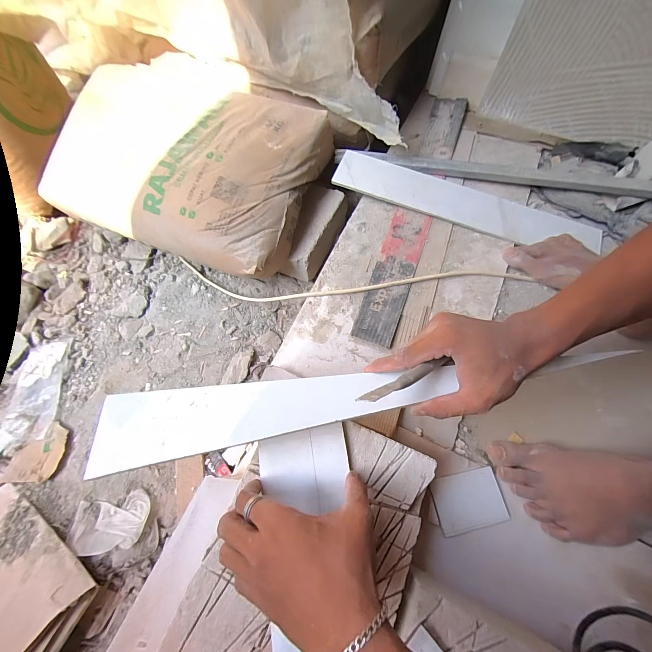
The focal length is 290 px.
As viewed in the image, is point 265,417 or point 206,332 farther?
point 206,332

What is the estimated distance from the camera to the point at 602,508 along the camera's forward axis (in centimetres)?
34.6

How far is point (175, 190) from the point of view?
0.513 m

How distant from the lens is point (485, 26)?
597mm

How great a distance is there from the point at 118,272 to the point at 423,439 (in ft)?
2.572

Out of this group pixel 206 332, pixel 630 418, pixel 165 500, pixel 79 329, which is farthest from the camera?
pixel 79 329

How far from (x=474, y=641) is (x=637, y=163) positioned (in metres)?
0.798

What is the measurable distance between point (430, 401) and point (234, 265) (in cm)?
39.6

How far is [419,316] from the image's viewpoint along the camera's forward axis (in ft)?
1.570

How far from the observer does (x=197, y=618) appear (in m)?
0.285

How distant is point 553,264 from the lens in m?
0.477

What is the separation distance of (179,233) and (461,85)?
0.677 metres

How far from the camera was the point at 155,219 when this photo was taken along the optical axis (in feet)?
1.746

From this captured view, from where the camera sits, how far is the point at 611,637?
334 millimetres

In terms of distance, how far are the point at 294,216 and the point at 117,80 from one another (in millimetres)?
542

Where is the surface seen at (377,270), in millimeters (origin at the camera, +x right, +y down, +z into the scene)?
(90, -98, 514)

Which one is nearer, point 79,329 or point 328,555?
point 328,555

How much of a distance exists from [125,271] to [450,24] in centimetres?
91.3

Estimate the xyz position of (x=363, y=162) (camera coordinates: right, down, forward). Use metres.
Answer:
(0.075, -0.325, 0.583)

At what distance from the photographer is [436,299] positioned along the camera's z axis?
19.53 inches

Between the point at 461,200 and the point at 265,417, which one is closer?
the point at 265,417

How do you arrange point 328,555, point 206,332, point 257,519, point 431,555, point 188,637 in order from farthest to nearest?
point 206,332 → point 431,555 → point 188,637 → point 257,519 → point 328,555

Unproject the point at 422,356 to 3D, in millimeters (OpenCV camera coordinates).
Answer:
(93, 29, 281)
